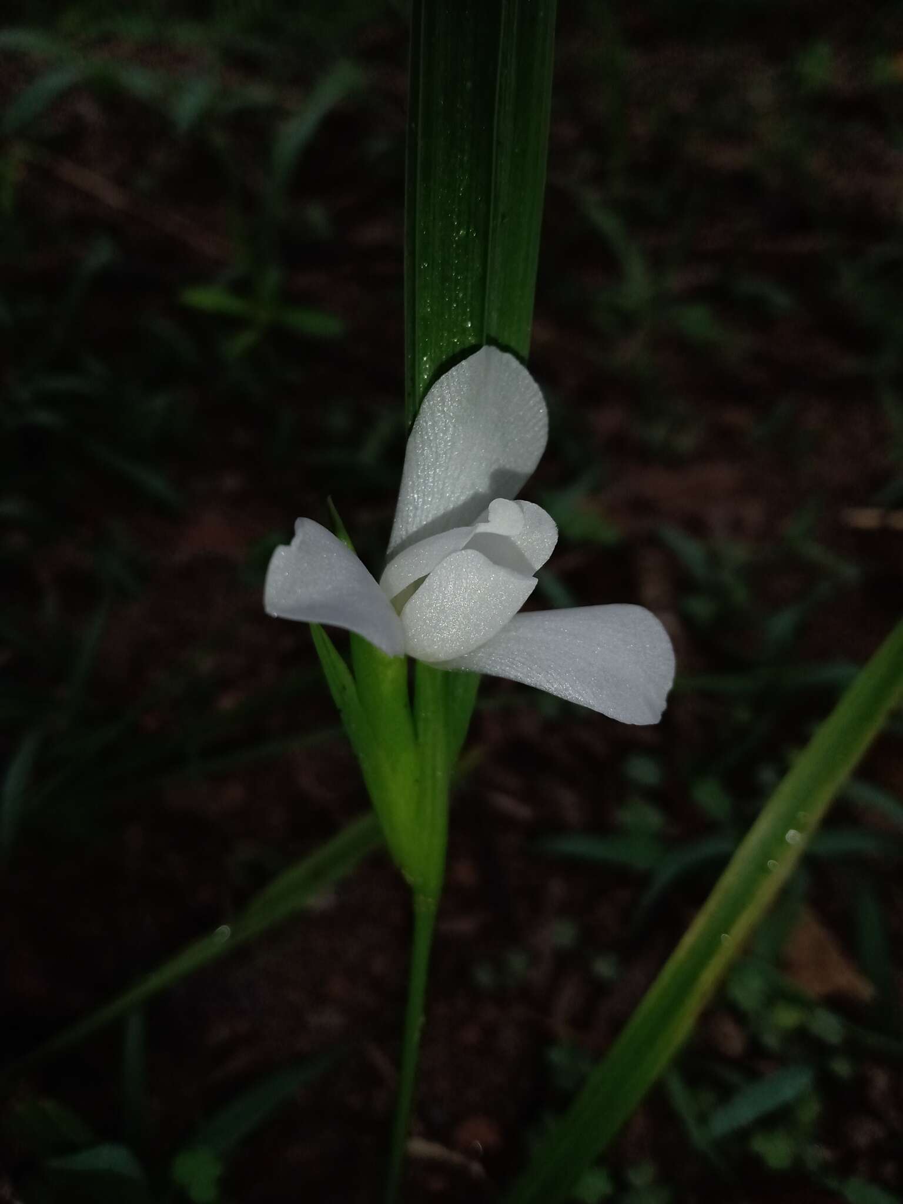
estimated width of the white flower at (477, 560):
1.0 in
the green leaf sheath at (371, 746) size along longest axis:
0.7 in
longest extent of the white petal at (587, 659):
0.6 in
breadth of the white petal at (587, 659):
0.3 in
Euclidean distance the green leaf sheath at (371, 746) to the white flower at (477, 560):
0.6 in
